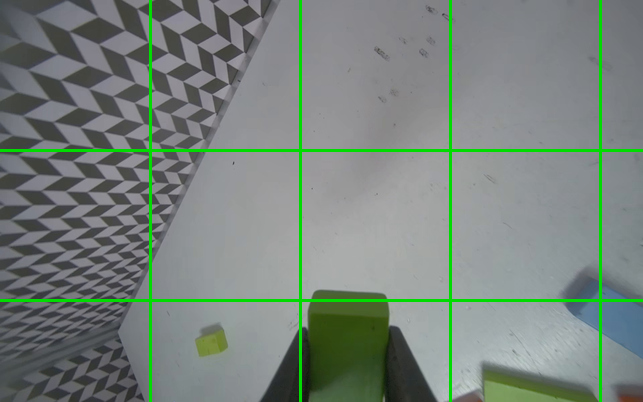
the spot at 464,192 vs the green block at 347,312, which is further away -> The spot at 464,192
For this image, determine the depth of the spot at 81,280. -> 0.446 meters
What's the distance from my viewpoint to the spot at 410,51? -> 0.215 meters
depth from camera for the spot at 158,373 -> 0.473 meters
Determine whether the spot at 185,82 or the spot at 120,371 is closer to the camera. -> The spot at 185,82
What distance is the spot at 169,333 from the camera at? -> 0.441 meters
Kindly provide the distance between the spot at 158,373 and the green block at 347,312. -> 0.615 meters
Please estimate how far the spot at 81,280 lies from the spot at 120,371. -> 0.303 meters
